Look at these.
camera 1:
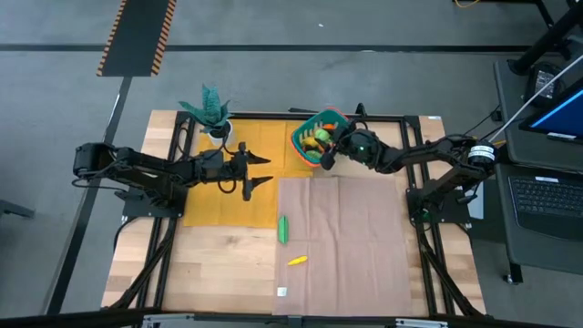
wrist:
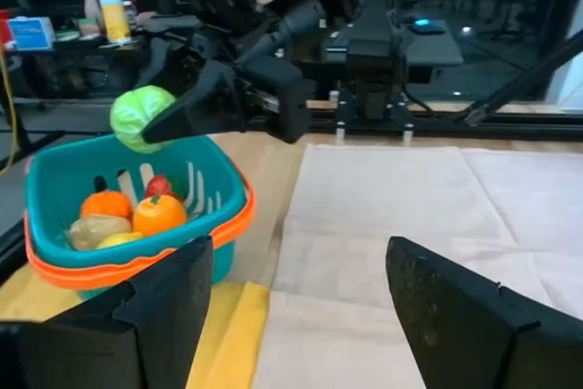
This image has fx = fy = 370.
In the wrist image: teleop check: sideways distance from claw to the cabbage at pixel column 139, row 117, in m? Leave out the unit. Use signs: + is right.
-0.104
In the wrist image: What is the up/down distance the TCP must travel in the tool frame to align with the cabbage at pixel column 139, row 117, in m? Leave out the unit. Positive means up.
0.014
